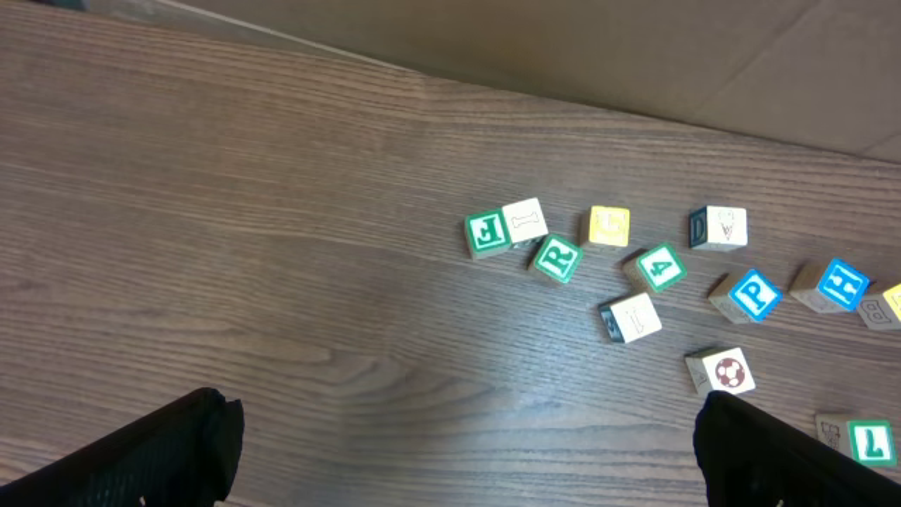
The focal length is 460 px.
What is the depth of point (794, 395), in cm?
35.9
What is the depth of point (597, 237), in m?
0.353
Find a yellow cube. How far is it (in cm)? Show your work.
Position in the image: (606, 220)
Edges: (582, 226), (628, 226)
Size in pixels = 628 − 582 = 46 px
Real size ≈ 3.5 cm
Distance from the camera = focal length × real size ÷ size in pixels = 460 × 3.5 ÷ 46 = 35.0 cm
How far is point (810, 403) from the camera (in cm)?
35.8
